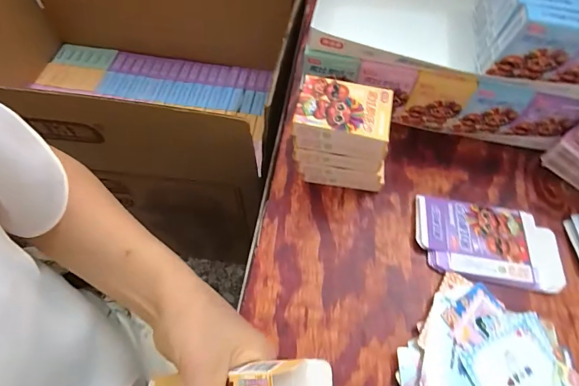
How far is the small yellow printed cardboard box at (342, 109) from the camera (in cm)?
37.2
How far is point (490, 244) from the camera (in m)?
0.401
